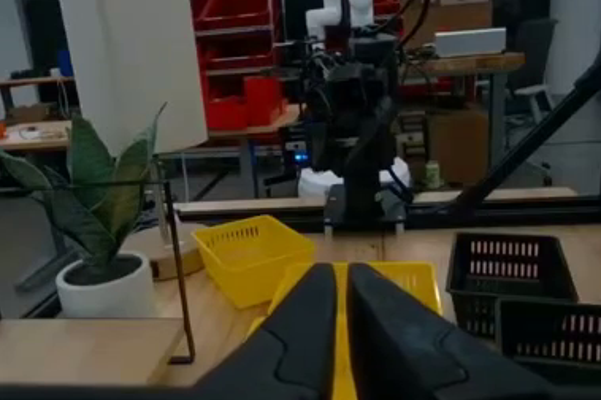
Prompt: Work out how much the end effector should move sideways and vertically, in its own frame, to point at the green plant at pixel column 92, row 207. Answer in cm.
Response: 21.7 left, 12.2 down

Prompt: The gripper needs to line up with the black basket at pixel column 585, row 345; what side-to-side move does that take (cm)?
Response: 23.8 right

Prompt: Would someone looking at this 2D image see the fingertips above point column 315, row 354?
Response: yes

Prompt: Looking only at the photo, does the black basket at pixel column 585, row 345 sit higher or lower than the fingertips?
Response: lower

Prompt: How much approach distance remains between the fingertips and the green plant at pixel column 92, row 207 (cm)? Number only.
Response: 37.3

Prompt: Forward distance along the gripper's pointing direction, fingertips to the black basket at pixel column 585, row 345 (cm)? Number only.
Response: 28.2

